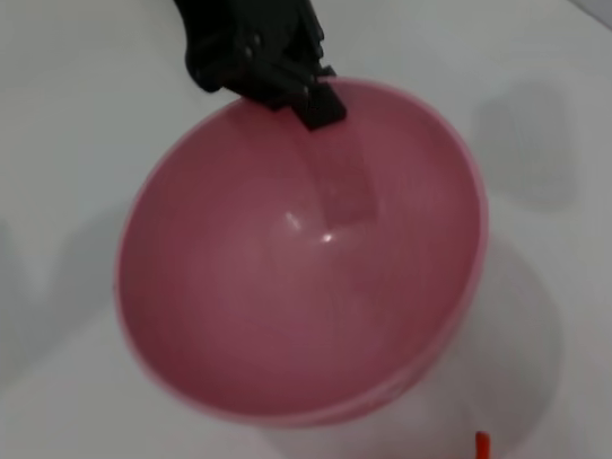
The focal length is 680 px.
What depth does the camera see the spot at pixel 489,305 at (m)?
It's 0.410 m away.

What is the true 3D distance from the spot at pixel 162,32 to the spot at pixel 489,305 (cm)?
Best guess: 36.6 cm.

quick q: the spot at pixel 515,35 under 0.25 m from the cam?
No.

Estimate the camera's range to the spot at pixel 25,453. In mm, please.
Roughly 391 mm from the viewpoint.

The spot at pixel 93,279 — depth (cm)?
45.2 cm.

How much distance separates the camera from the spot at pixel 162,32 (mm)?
Its depth is about 591 mm.

